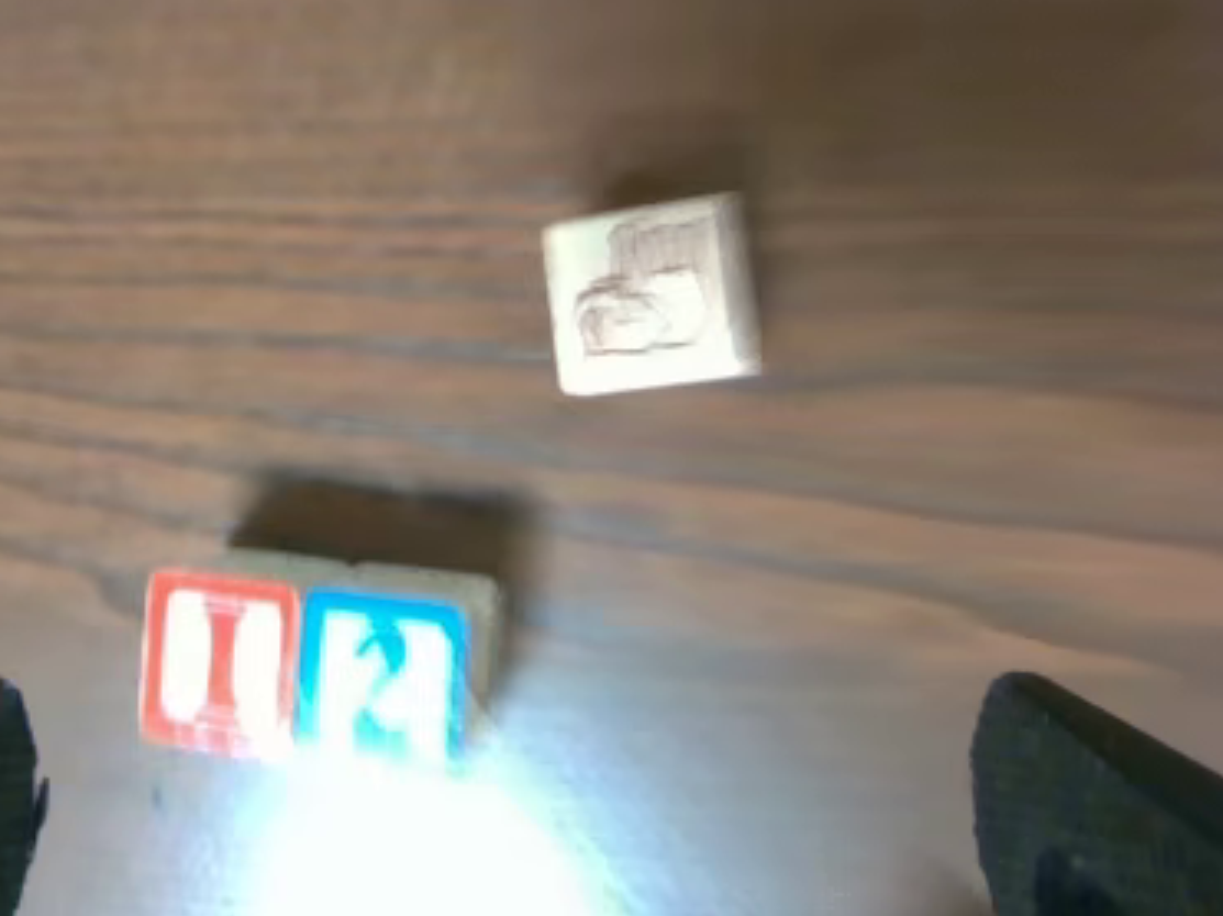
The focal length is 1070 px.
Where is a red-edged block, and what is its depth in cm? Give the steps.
Location: (222, 621)
Opposite edges: (212, 754), (228, 576)
Span in pixels = √((228 - 212)² + (754 - 576)²) = 179 px
Real span ≈ 3.3 cm
Distance from the camera = focal length · real span / span in pixels = 1070 · 3.3 / 179 = 19.7 cm
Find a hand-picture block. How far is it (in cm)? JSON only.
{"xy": [360, 683], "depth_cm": 18.7}
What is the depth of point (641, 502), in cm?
20.8
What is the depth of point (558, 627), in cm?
21.1
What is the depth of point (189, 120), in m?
0.231
